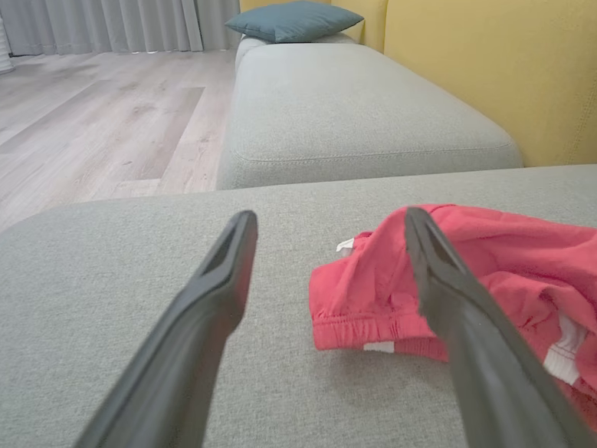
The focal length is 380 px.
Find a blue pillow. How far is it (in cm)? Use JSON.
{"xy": [300, 21], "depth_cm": 162.4}
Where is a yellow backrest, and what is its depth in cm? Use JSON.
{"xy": [578, 34], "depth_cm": 61.1}
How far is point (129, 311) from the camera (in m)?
0.279
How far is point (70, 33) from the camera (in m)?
3.284
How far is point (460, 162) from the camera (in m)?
0.668
